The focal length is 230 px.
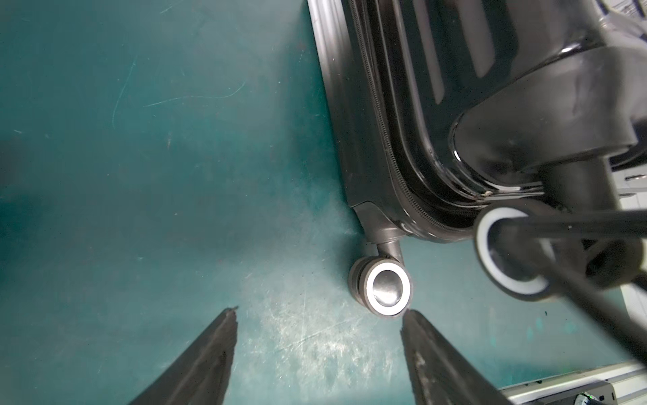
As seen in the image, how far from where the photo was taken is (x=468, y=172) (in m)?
0.152

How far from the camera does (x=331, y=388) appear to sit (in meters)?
0.230

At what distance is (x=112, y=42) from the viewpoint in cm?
22.7

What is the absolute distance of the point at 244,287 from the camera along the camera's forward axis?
0.222 m

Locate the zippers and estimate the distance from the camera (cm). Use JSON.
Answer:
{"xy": [376, 104], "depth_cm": 19.0}

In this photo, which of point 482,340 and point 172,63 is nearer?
point 172,63

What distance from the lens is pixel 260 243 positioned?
23.6 centimetres

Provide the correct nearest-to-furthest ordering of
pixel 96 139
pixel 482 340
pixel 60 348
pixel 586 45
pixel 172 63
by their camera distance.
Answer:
1. pixel 586 45
2. pixel 60 348
3. pixel 96 139
4. pixel 172 63
5. pixel 482 340

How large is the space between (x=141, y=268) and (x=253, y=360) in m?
0.127

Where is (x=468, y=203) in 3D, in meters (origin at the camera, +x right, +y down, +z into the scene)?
(0.114, 0.003, 0.176)

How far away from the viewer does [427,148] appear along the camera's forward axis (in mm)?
163

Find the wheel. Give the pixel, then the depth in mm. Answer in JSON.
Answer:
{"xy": [385, 288], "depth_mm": 218}

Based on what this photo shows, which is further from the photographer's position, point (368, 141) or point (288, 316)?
point (288, 316)

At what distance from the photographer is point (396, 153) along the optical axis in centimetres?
18.5

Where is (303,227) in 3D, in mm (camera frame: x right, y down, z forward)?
(-20, 31, 256)

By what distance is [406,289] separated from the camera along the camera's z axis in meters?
0.220

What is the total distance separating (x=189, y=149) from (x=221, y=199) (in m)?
0.058

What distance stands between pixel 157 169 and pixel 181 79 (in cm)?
9.8

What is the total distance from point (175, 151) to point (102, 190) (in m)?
0.066
